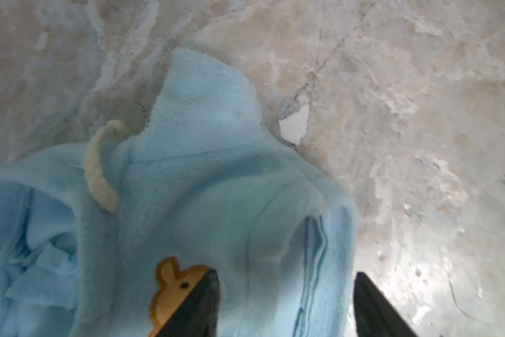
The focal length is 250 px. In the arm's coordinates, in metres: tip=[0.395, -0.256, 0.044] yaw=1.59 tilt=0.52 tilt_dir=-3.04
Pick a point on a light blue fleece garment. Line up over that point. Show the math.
Light blue fleece garment: at (66, 283)
Going straight down, the gripper lands at: (285, 248)
Gap right in the image ≈ -0.106 m
Gap up in the image ≈ -0.012 m
Image right, in the arm's axes = (cos(yaw), sin(yaw)) = (cos(1.59), sin(1.59)) = (-0.019, 1.000)
Image up, in the arm's axes = (-sin(yaw), cos(yaw)) = (-1.000, -0.019)
Move = gap right × image right + gap up × image up = -0.106 × (-0.019, 1.000) + (-0.012) × (-1.000, -0.019) = (0.014, -0.106) m
New position = tip + move = (0.395, -0.256) + (0.014, -0.106) = (0.409, -0.362) m
Length of the move = √(0.014² + (-0.106)²) = 0.107 m
Lined up before moving (within 0.02 m)? 0.107 ≥ 0.02, so no
